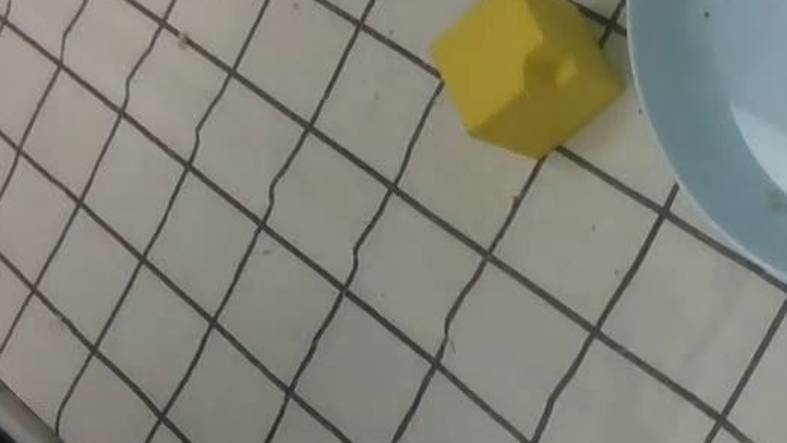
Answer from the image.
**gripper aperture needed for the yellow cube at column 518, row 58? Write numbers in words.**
Forty-seven millimetres

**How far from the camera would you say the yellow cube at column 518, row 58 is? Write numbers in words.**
Three hundred eighty-three millimetres

